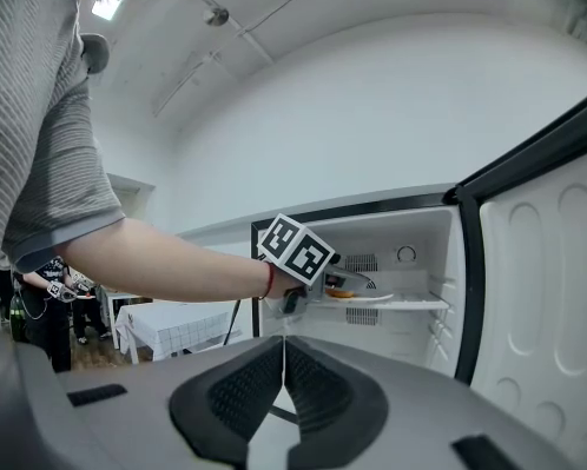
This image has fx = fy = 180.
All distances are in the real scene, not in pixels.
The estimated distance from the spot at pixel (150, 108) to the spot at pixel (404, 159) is 3.19 meters.
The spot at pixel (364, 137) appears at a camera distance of 0.96 meters.
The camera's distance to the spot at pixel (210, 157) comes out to 1.69 meters.
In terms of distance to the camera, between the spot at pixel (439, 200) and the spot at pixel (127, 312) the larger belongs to the spot at pixel (127, 312).
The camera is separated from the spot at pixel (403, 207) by 0.27 meters.
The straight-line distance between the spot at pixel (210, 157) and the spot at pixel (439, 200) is 1.96 meters.
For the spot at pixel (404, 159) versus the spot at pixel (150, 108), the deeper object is the spot at pixel (150, 108).
